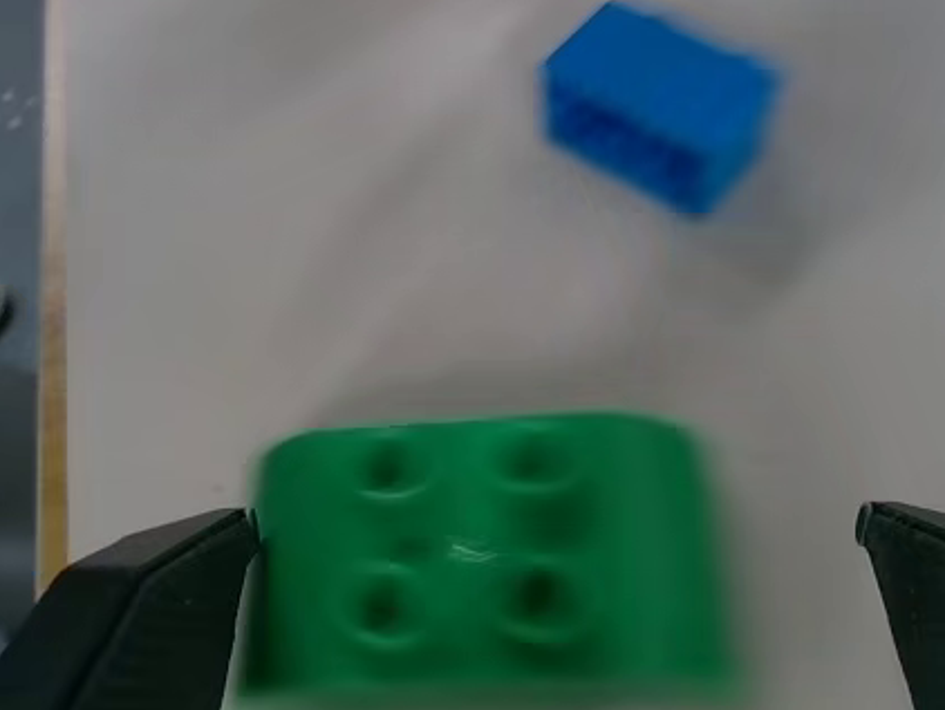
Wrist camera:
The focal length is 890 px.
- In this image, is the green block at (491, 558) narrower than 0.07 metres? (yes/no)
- Yes
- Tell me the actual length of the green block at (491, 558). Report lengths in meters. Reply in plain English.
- The actual length of the green block at (491, 558) is close to 0.054 metres.
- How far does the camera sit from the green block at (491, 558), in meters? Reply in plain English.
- Relative to the camera, the green block at (491, 558) sits at a depth of 0.097 metres.
